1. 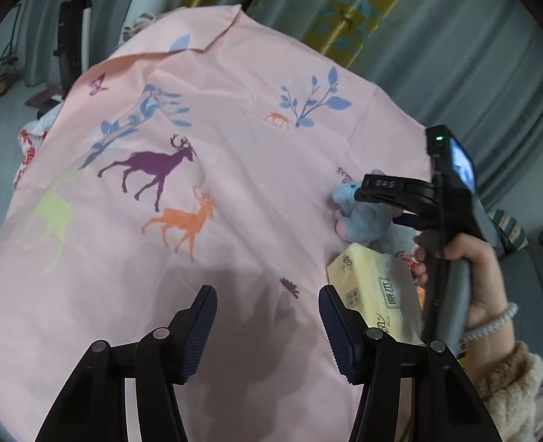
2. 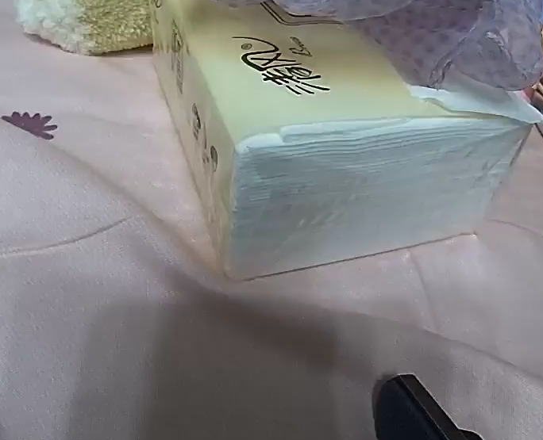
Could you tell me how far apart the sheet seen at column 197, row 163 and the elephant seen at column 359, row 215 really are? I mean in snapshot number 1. 215 mm
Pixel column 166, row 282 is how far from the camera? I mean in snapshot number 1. 163 mm
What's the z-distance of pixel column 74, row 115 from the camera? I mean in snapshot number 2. 169 mm
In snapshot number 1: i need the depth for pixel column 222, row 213 219 mm
